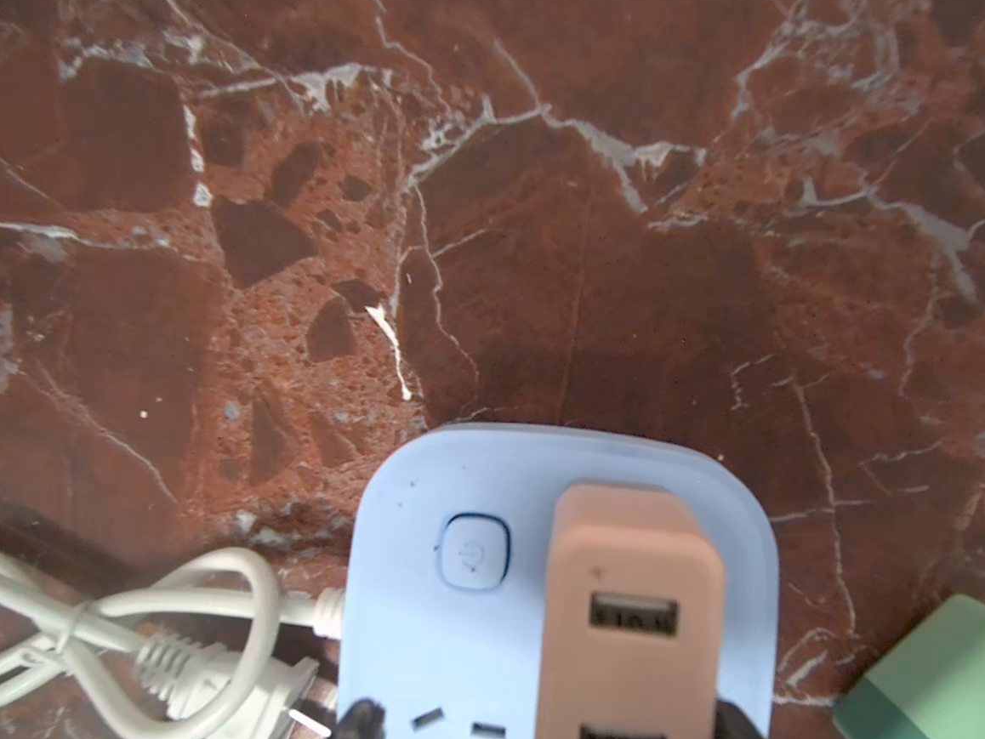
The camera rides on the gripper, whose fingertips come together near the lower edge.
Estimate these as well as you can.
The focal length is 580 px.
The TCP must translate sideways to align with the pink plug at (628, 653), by 0.6 inches to the right.
